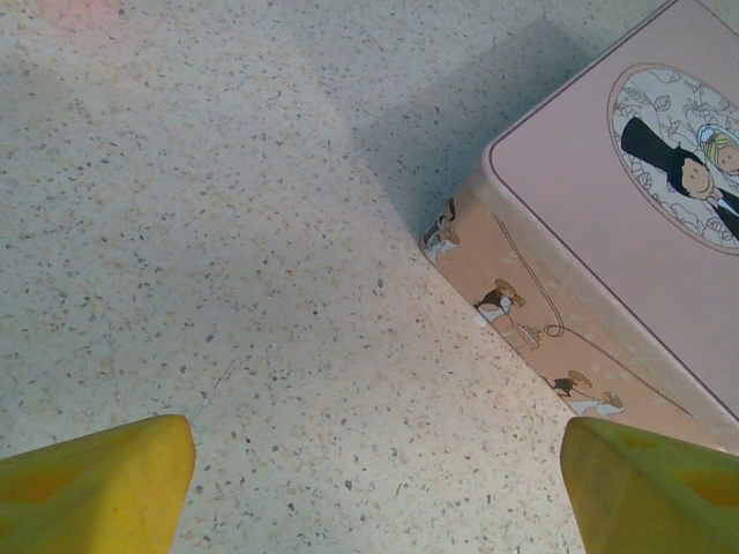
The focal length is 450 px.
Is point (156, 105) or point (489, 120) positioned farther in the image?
point (489, 120)

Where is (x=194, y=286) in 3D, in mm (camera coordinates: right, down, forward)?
(-88, 5, 227)

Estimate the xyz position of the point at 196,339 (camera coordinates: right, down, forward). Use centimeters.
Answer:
(-8.4, 3.1, 21.8)

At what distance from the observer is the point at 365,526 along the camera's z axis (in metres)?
0.207

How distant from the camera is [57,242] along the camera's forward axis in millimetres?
217

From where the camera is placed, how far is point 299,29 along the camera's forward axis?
0.309 m

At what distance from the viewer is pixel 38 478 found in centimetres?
7.1

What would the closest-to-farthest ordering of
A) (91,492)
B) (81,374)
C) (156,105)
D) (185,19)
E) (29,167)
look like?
(91,492) → (81,374) → (29,167) → (156,105) → (185,19)

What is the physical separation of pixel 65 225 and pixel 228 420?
0.126 m

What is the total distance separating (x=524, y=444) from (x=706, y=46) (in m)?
0.267

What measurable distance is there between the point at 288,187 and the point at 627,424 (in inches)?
8.67

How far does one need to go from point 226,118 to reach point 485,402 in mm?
222

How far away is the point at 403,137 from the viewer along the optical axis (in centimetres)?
29.8

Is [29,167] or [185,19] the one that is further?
[185,19]

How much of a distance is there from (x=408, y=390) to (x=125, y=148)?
202 millimetres

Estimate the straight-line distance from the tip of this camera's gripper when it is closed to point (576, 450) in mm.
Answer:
40

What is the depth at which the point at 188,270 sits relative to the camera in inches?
9.01

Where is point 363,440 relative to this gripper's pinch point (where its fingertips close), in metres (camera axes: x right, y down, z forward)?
(-0.004, 0.046, 0.127)

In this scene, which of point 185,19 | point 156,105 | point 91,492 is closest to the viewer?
point 91,492

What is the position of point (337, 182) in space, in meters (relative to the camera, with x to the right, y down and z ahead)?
(-0.019, -0.056, 0.272)

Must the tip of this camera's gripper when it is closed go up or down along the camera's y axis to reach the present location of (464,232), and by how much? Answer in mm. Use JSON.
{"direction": "up", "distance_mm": 56}

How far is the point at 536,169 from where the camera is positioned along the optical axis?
200mm

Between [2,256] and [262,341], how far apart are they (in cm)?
12.7

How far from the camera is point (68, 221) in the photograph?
0.730 ft

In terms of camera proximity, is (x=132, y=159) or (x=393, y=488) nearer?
(x=393, y=488)

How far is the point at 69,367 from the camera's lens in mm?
199

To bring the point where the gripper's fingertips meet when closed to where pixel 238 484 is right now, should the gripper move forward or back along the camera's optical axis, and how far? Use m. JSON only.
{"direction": "forward", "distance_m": 0.107}
